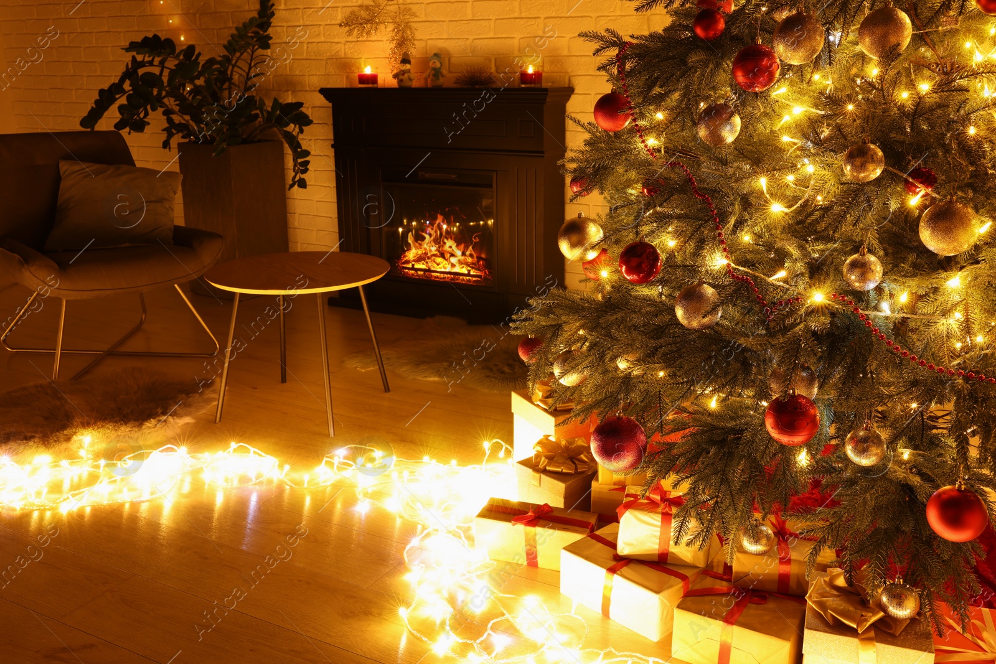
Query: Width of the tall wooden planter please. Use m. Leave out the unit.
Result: 0.39
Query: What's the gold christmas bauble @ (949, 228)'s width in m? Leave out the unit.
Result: 0.08
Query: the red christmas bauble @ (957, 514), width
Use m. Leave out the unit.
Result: 0.08
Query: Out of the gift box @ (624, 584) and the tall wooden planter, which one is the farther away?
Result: tall wooden planter
